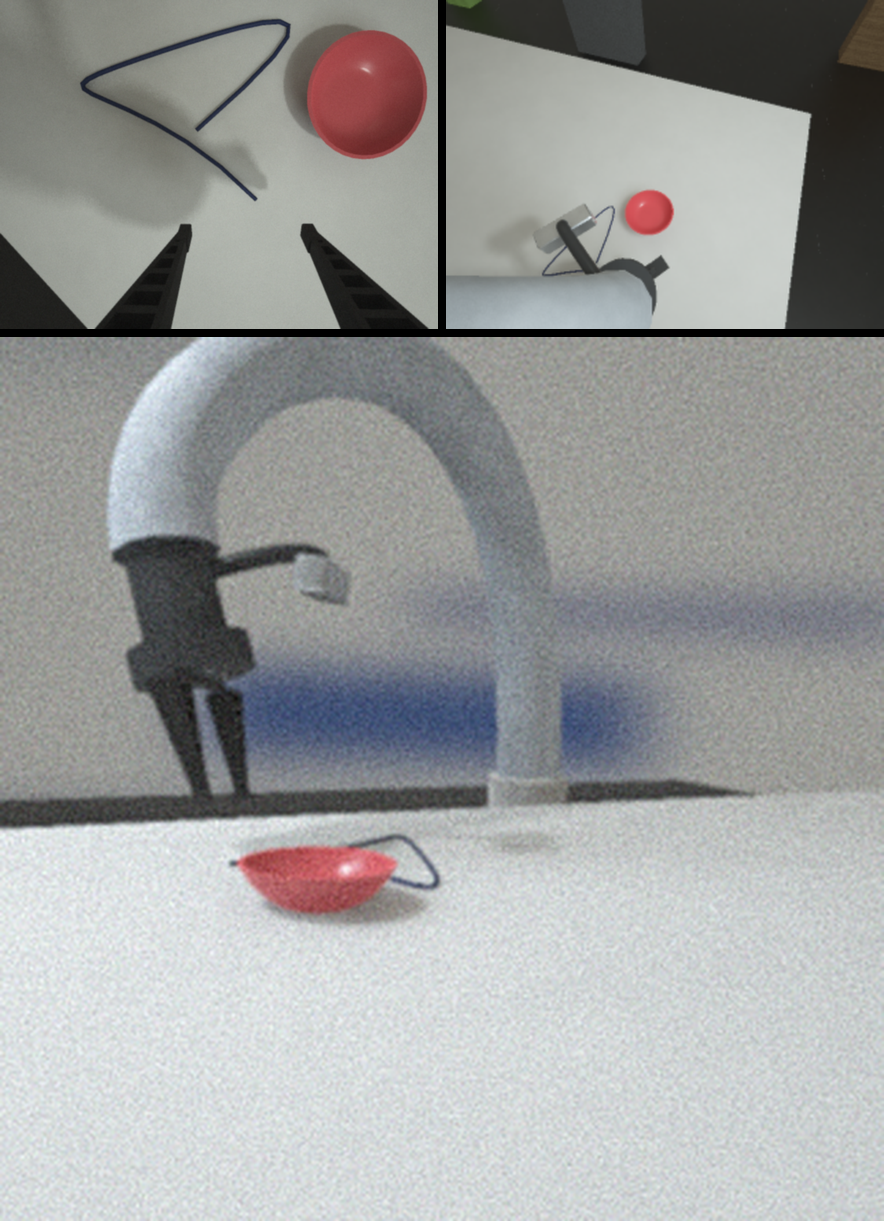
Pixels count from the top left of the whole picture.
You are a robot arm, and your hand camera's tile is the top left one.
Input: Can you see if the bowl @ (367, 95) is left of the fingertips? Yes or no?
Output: no
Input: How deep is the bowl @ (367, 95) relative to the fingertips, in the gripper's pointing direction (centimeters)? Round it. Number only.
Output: 8
